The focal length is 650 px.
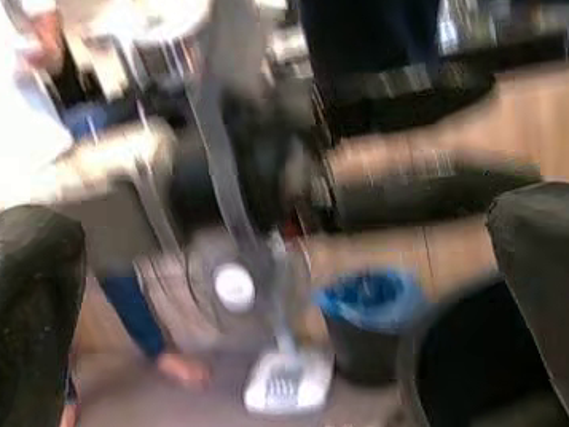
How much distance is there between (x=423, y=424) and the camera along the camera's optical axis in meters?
0.31

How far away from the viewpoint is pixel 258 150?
21.8 centimetres

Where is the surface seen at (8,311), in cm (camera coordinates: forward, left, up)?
(6.7, 2.9, -1.0)

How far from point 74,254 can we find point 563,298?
6.6cm

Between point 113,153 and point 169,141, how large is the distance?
0.073ft

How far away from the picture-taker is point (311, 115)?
9.09 inches

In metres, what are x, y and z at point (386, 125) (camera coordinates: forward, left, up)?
(0.247, -0.038, 0.033)

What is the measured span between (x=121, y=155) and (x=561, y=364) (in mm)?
181

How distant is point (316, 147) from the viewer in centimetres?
23.2

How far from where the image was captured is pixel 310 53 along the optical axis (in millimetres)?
555

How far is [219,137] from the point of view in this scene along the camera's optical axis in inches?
8.48

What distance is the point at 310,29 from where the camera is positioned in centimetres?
54.6

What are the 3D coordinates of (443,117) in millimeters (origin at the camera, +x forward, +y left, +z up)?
(246, -59, 36)

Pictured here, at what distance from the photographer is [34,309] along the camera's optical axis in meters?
0.07

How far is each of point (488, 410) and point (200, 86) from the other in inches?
14.56

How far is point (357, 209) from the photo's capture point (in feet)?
0.78
